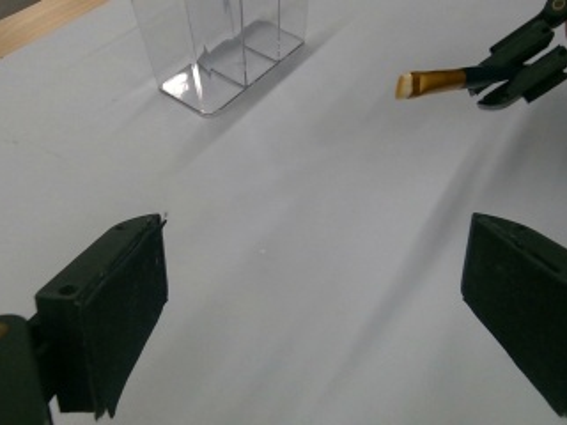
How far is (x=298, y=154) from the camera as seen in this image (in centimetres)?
26.3

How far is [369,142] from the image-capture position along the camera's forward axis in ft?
0.89

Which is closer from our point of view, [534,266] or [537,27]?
[534,266]

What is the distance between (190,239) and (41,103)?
174 mm

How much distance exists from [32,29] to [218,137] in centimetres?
25.7

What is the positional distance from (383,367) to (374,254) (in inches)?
2.45

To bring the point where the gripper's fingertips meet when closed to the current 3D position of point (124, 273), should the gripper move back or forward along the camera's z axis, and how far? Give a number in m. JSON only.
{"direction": "back", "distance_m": 0.039}

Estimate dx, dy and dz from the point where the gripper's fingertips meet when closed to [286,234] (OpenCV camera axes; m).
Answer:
(-0.006, 0.007, 0.116)

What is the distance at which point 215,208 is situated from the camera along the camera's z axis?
9.33 inches

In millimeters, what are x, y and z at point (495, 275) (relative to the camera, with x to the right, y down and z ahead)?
(46, 14, 84)

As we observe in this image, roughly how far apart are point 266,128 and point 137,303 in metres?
0.21

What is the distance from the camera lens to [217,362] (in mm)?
187

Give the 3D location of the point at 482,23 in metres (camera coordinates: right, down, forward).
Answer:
(0.186, -0.176, 0.360)

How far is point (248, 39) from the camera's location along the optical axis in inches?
10.55

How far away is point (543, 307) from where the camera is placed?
72 mm

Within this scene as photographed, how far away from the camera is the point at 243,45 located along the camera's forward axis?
26.6 cm

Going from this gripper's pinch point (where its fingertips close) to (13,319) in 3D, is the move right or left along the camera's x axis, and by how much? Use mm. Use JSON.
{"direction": "left", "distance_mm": 53}

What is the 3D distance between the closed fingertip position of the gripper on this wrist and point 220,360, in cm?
10.7

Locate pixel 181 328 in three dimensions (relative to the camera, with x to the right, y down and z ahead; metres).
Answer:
(-0.052, 0.060, 0.195)

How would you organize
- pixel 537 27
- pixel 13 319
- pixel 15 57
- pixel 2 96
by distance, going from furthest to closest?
pixel 15 57 > pixel 2 96 > pixel 537 27 > pixel 13 319

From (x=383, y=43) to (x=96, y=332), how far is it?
0.34 meters

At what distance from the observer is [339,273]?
8.48 inches

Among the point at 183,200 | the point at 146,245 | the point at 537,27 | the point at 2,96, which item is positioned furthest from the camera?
the point at 2,96

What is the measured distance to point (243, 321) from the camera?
19.8cm

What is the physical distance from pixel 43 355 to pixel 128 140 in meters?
0.23

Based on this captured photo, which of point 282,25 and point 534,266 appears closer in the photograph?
point 534,266

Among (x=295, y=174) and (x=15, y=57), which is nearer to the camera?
(x=295, y=174)
